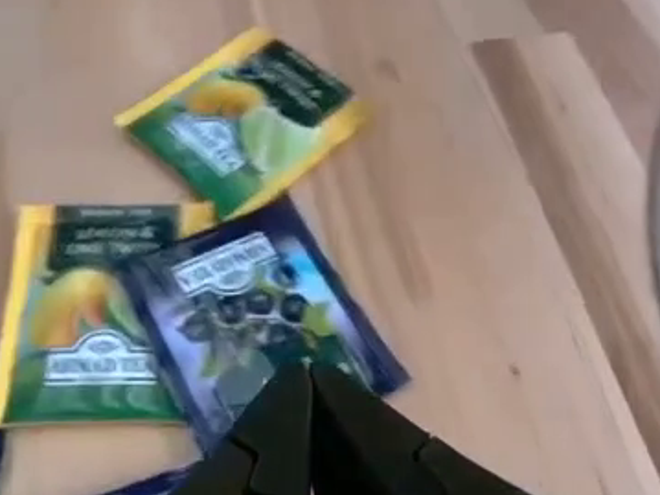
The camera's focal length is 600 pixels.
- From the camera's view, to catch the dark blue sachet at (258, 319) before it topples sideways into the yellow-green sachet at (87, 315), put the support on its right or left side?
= left
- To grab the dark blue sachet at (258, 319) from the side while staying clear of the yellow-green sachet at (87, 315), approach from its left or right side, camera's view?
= right
